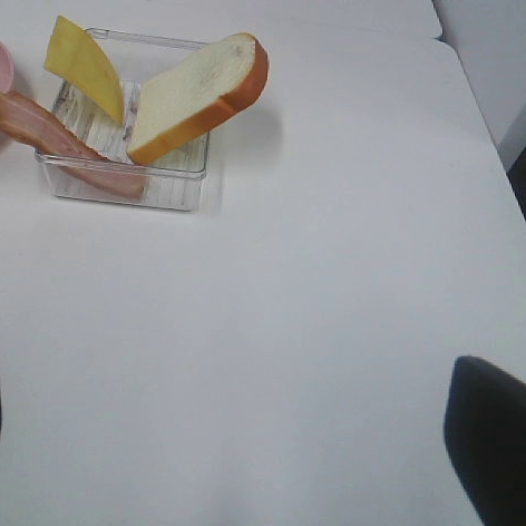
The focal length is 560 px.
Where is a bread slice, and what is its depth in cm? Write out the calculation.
Pixel: (220, 80)
Endpoints: (131, 134), (265, 52)
Apparent span = sqrt((265 - 131)^2 + (134 - 52)^2) = 157 px
Actual span: about 13.1 cm
Distance from the camera = focal length * actual span / apparent span = 560 * 13.1 / 157 = 46.7 cm
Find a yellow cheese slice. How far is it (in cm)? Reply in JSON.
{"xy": [76, 58], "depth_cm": 49.1}
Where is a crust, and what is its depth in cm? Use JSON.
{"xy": [234, 100], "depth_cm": 42.8}
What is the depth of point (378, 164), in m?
0.516
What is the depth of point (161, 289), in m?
0.409
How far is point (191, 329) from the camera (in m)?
0.390
